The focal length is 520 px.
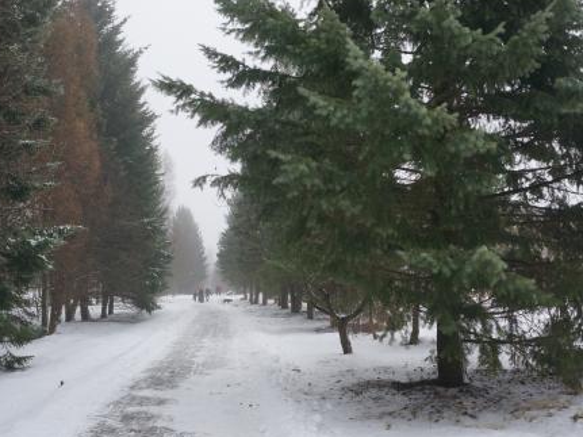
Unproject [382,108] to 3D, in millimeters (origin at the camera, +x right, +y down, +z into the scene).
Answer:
(892, -1088, 5244)

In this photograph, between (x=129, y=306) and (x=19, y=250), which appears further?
(x=129, y=306)

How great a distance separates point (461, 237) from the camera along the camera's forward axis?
6.93 m

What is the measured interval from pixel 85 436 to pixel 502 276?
5320 millimetres

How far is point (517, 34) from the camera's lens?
6022 millimetres

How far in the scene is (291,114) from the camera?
828 cm

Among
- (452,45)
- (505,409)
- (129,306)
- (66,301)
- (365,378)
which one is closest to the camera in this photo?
(452,45)

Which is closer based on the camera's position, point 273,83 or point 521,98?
point 521,98

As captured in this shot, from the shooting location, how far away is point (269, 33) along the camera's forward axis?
6.58m

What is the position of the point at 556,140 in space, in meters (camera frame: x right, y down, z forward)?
(3.49, -1.04, 7.16)

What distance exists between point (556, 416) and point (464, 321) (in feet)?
4.84

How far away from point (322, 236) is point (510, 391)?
11.9ft

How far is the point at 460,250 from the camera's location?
5.46 meters

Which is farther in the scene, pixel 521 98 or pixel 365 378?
pixel 365 378

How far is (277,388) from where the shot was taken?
31.4 ft

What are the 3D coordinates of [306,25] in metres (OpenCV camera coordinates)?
(0.19, -2.58, 6.96)

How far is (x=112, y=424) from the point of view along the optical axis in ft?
23.4

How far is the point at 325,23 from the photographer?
5.85 m

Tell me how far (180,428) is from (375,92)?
16.5 feet

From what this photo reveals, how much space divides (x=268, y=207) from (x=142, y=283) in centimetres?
1868

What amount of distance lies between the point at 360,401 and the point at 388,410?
80cm

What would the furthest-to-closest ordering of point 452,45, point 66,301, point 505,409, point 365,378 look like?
point 66,301
point 365,378
point 505,409
point 452,45

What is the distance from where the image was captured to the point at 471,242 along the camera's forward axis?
6.93m
